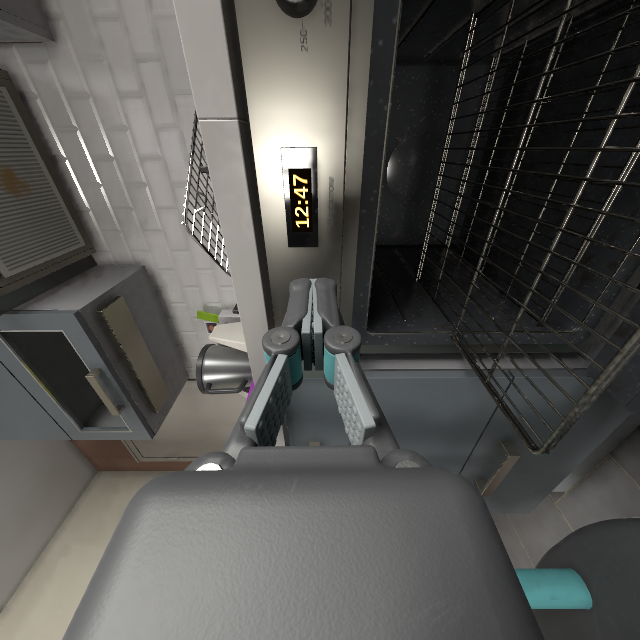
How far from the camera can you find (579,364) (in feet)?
1.653

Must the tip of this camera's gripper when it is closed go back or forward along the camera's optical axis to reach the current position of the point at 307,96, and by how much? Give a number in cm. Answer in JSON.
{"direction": "forward", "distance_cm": 12.2}

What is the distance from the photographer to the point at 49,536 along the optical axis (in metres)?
1.540

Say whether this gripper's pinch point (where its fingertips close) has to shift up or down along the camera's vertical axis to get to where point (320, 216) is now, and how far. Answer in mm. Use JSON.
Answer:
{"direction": "up", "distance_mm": 123}

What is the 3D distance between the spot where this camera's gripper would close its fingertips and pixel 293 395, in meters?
0.405

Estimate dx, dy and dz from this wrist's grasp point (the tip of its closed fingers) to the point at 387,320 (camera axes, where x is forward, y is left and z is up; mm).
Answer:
(369, -134, -5)

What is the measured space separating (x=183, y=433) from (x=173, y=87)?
5.456ft

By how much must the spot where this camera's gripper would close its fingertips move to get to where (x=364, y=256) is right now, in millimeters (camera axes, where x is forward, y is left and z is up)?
(257, -71, 91)

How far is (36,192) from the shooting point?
0.762m

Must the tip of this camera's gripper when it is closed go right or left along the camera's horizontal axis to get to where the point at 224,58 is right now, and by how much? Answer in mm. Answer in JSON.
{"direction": "left", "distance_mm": 81}

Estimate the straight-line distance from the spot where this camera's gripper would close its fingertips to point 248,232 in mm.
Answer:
219

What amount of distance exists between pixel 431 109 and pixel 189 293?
1017 millimetres

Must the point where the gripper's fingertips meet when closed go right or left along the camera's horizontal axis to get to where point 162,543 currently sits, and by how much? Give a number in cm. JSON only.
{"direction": "left", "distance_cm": 2.3}

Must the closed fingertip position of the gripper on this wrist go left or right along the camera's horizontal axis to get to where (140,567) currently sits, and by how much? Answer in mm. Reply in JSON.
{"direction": "left", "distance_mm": 25}

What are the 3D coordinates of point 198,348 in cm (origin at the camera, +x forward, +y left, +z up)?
(123.8, 57.7, -13.5)

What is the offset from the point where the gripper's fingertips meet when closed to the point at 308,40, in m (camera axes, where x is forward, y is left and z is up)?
(0.101, 0.007, 0.250)

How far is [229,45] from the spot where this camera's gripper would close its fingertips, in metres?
0.266

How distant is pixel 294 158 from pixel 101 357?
88.0 centimetres

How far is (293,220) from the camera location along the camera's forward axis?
0.323 metres

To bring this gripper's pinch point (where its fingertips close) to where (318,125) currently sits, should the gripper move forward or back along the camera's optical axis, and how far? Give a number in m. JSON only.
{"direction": "forward", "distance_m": 0.135}
